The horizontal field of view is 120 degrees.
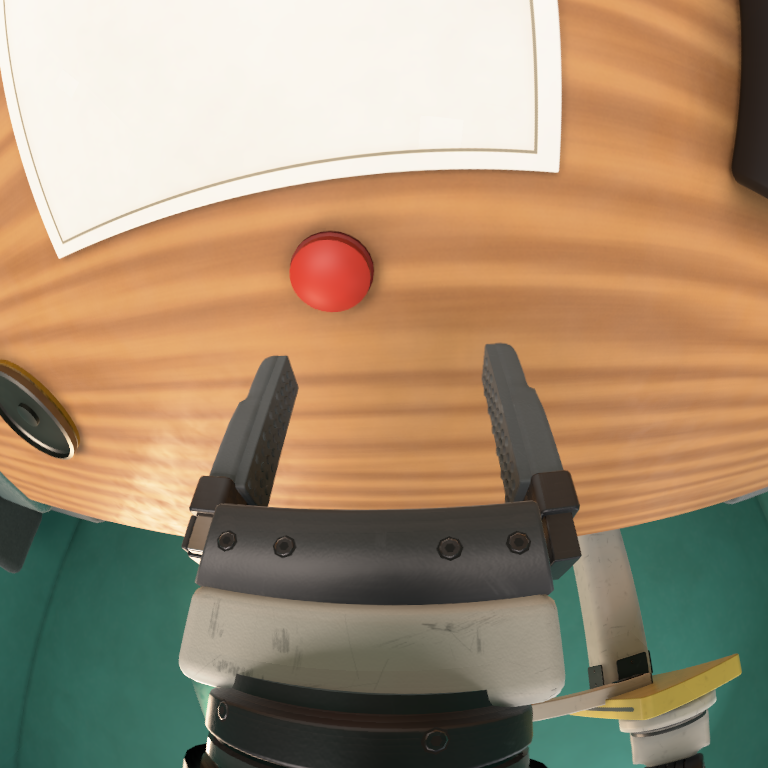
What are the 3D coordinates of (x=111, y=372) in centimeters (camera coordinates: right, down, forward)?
(-23.6, -1.0, 25.6)

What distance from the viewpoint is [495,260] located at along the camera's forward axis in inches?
7.36

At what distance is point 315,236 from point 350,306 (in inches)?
1.71

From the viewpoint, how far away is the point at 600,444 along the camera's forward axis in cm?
29.7

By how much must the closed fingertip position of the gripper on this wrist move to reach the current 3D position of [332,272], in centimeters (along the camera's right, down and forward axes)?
(-2.7, -5.0, 4.7)

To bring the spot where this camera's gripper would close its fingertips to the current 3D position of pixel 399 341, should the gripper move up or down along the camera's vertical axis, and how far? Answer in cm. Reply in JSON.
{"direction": "up", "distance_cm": 2.0}

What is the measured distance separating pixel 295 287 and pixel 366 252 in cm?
4.3

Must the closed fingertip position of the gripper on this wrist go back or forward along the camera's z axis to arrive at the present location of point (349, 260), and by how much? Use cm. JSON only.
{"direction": "forward", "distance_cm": 4.6}

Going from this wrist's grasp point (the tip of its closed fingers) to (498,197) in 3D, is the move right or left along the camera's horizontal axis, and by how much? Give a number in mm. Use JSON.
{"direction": "right", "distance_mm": 57}

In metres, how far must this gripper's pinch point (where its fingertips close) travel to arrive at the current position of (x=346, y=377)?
0.12

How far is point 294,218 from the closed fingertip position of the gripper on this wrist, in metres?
0.10

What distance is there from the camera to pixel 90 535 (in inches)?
83.81

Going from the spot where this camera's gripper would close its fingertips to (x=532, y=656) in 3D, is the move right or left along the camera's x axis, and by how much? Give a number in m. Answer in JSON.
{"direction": "right", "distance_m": 0.023}

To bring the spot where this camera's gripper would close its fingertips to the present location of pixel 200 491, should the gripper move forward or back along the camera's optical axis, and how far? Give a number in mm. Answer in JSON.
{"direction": "back", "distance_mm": 47}

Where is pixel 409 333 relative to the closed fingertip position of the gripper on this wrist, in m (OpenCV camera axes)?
(0.015, -0.025, 0.093)

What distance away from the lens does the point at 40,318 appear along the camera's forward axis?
0.704 feet

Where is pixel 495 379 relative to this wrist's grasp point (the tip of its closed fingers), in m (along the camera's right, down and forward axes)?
(0.033, 0.005, -0.022)

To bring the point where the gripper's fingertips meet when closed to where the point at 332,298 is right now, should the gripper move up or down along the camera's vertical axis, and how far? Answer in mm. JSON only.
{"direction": "up", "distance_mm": 39}

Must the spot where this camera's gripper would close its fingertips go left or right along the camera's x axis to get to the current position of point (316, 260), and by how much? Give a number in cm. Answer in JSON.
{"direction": "left", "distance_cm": 3.5}

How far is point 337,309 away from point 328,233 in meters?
0.04
